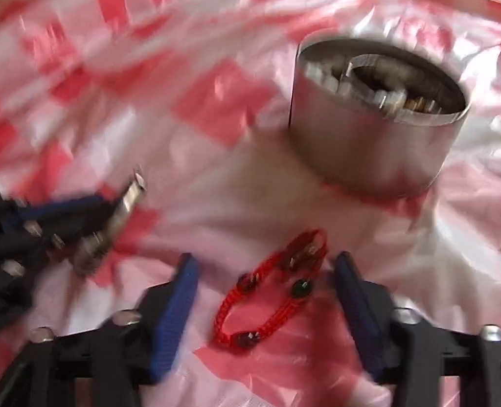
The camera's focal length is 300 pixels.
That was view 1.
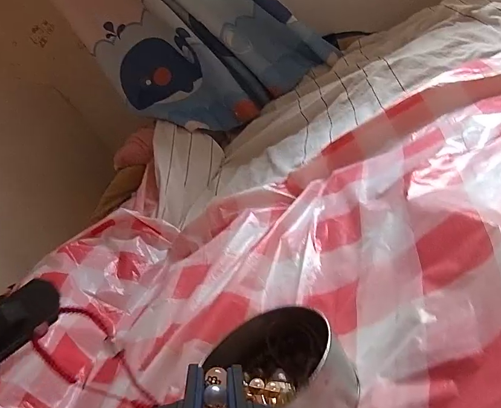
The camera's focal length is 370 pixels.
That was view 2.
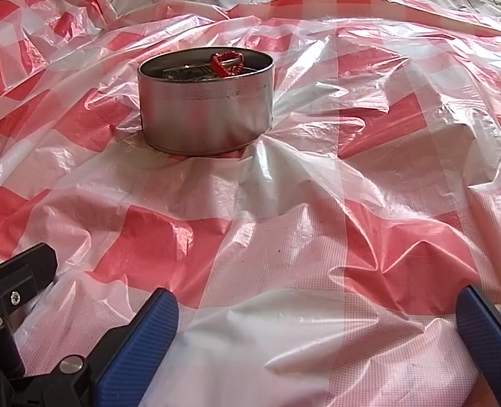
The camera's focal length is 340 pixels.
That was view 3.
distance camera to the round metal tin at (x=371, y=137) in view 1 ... 0.122 m
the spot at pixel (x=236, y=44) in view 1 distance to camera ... 0.201 m
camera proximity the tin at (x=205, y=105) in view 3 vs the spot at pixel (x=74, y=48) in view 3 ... the tin at (x=205, y=105) in view 3
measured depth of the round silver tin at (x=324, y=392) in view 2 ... 0.178 m
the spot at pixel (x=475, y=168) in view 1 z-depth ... 0.137 m
